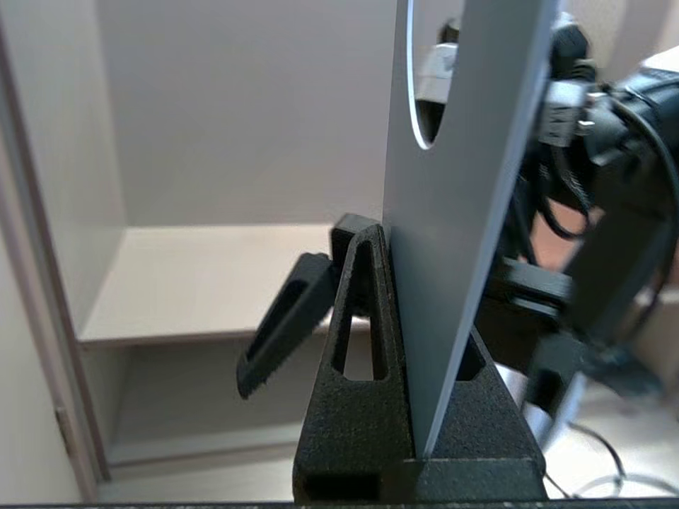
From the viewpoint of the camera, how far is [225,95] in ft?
3.640

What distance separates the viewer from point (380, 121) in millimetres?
1206

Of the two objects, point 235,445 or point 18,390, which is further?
point 235,445

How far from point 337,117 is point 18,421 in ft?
2.985

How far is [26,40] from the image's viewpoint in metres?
0.667

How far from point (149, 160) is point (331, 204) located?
1.567 ft

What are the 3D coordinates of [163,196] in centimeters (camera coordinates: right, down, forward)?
(-44.9, -14.9, 118.8)

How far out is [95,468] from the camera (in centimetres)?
94.2

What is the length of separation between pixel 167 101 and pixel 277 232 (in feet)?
1.362

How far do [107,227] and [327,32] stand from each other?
2.208 ft

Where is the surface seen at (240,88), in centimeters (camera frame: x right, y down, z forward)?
(-23.6, -39.6, 110.7)

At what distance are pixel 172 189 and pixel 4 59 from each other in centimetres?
58.1

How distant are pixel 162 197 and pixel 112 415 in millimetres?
533

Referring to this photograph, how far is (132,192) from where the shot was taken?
1.168 m

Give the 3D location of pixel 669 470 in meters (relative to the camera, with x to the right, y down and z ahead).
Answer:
(0.821, 0.537, 1.111)

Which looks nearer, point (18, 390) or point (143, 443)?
point (18, 390)

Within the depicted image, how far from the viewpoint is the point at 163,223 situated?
1218 millimetres

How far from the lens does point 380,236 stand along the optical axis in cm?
13.3

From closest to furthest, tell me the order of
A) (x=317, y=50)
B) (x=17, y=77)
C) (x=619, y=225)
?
1. (x=619, y=225)
2. (x=17, y=77)
3. (x=317, y=50)

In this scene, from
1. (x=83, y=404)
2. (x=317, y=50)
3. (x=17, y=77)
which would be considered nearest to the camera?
(x=17, y=77)

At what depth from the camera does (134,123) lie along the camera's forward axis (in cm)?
109.8

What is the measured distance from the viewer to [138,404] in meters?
1.105

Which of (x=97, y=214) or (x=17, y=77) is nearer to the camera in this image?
(x=17, y=77)
